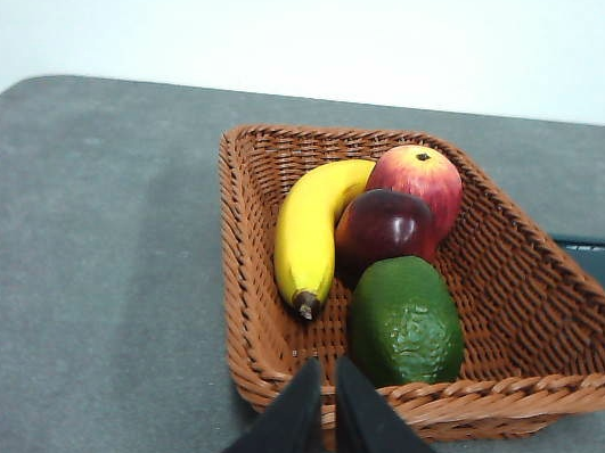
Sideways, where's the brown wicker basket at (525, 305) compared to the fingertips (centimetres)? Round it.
About 12 cm to the right.

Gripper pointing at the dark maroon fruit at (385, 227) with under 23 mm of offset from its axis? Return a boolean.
false

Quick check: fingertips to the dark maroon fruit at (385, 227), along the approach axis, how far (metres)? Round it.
It's 0.19 m.

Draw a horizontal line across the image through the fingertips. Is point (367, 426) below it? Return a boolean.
True.

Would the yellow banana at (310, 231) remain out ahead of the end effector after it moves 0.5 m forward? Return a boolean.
false

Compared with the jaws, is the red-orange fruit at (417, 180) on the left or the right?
The red-orange fruit at (417, 180)? right.

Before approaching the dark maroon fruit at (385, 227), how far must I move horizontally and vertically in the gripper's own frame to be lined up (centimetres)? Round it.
Go 3 cm to the right and 3 cm down.

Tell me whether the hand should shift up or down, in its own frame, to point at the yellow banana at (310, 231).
For pointing at the yellow banana at (310, 231), the required vertical shift in the end effector's frame is down.

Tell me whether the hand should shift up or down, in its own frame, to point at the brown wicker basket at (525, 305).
The gripper should go down.

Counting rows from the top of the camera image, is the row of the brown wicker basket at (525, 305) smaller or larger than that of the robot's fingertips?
The row number is smaller for the brown wicker basket at (525, 305).

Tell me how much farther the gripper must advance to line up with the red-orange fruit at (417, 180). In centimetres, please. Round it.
About 24 cm.

